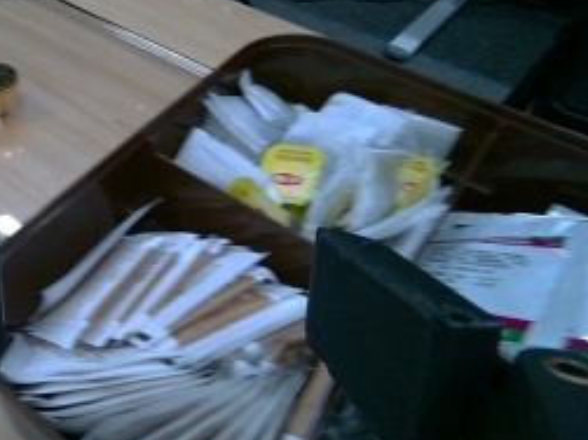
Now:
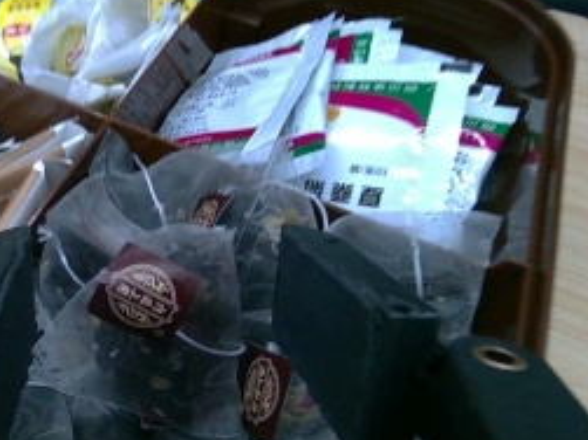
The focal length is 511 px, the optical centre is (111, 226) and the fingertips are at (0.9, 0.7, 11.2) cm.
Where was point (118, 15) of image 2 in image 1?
[383, 182]
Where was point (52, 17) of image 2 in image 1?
[333, 182]
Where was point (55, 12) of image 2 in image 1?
[334, 178]
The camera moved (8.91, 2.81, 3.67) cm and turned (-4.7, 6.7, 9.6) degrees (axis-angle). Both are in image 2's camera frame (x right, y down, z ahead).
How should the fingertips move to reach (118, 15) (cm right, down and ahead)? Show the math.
In image 1: (383, 182)
Lens distortion: small
Corrected for the turn = (383, 182) rotated by (4.7, -6.7, -9.6) degrees = (300, 105)
Shift in x = 300 - 118 = 182 px
Pixels from centre = 300 - 111 = 189 px
Depth = (focal length * move right - pixels from centre * move ahead) / shift = (511 * 8.91 - 189 * 3.67) / 182 = (4553.01 - 693.63) / 182 = 3859.38 / 182 = 21.2 cm
Right of the camera = (x - centre x) * depth / focal length = (118 - 111) * 21.2 / 511 = 0.3 cm
Down from the camera = (y - centre y) * depth / focal length = (15 - 226) * 21.2 / 511 = -8.8 cm
From the fingertips = (right, down, depth) - fingertips = (0.3, -8.8, 21.2) - (0.9, 0.7, 11.2) = (-0.6, -9.5, 10.0) cm
Is that point where the fingertips would close? no
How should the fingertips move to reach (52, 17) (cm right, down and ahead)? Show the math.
In image 1: (333, 182)
Lens distortion: small
Corrected for the turn = (333, 182) rotated by (4.7, -6.7, -9.6) degrees = (254, 112)
Shift in x = 254 - 52 = 202 px
Pixels from centre = 254 - 111 = 143 px
Depth = (focal length * move right - pixels from centre * move ahead) / shift = (511 * 8.91 - 143 * 3.67) / 202 = (4553.01 - 524.81) / 202 = 4028.2 / 202 = 19.9 cm
Right of the camera = (x - centre x) * depth / focal length = (52 - 111) * 19.9 / 511 = -2.3 cm
Down from the camera = (y - centre y) * depth / focal length = (17 - 226) * 19.9 / 511 = -8.1 cm
From the fingertips = (right, down, depth) - fingertips = (-2.3, -8.1, 19.9) - (0.9, 0.7, 11.2) = (-3.2, -8.8, 8.7) cm
Is that point where the fingertips would close? no
